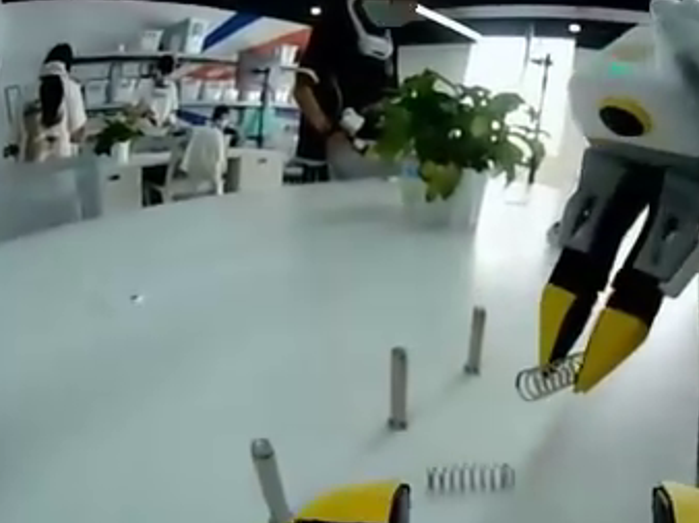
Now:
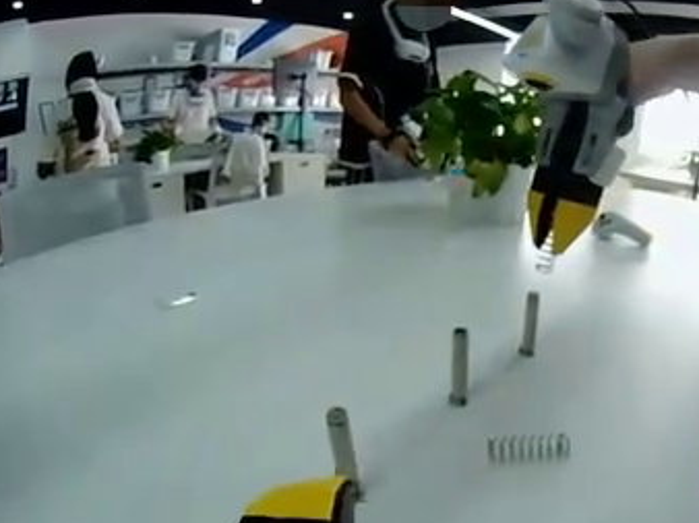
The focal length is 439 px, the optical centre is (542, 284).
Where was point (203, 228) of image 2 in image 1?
[157, 225]
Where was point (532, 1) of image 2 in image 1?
[499, 3]
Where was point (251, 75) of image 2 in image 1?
[215, 67]
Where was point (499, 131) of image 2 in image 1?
[455, 133]
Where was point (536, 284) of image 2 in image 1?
[484, 297]
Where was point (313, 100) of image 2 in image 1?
[275, 95]
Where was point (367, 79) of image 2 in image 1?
[325, 75]
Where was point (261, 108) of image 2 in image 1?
[223, 102]
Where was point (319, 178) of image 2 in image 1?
[277, 176]
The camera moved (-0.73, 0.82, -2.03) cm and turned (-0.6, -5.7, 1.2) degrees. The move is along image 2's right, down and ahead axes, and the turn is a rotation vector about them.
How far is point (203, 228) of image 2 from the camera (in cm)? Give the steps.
Match in image 1: (157, 225)
Lens distortion: too large to triangulate
Estimated depth ≈ 70.2 cm
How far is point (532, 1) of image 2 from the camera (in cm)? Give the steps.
Match in image 1: (499, 3)
Lens distortion: too large to triangulate
Estimated depth ≈ 426.2 cm
